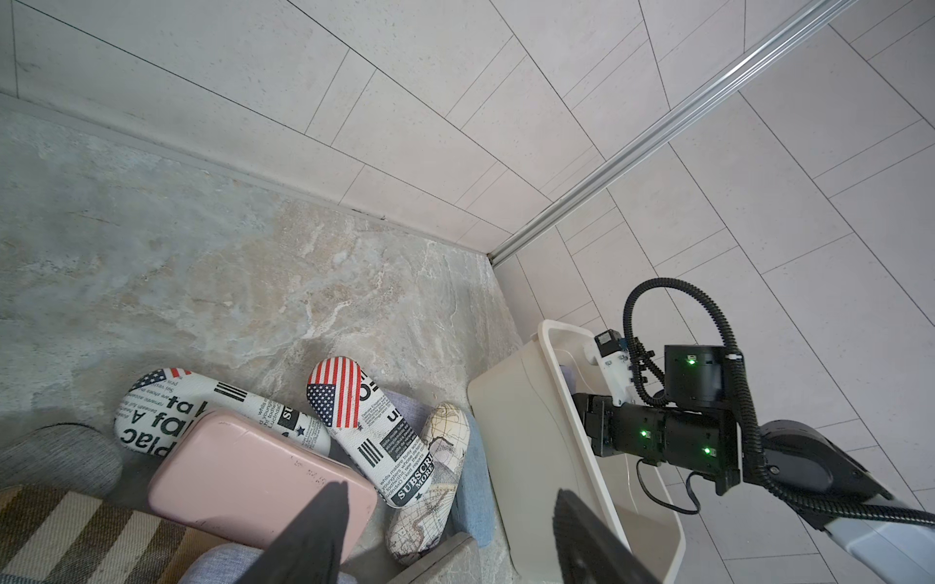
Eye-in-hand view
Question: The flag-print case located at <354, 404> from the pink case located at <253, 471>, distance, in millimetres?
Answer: 98

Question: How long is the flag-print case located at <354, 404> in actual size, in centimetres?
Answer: 16.1

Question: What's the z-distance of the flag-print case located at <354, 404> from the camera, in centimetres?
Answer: 32.4

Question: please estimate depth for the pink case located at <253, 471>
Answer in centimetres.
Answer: 24.4

